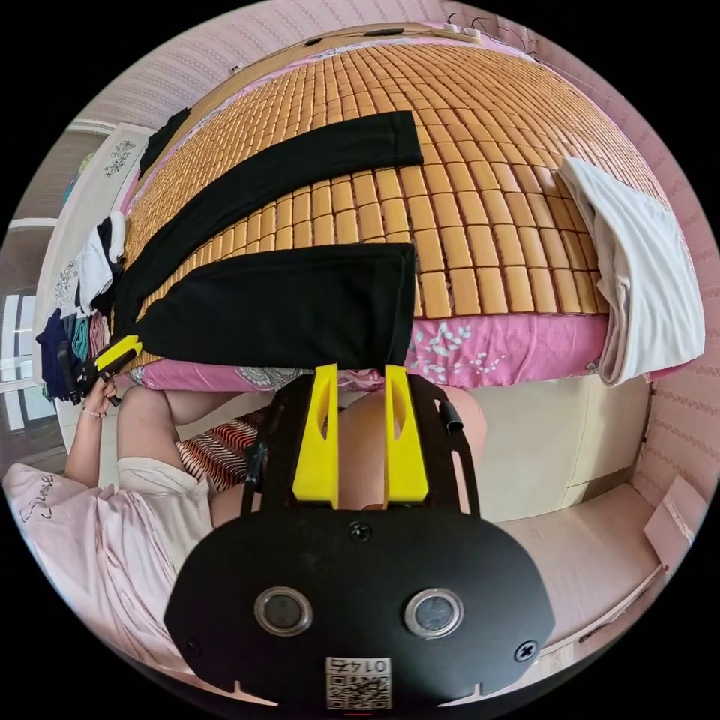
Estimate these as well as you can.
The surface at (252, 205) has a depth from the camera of 7.6 inches.
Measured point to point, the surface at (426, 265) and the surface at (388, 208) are 2.7 inches apart.
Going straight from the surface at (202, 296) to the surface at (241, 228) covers 3.9 inches.
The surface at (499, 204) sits 5.0 inches from the camera.
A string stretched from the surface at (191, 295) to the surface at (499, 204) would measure 14.3 inches.
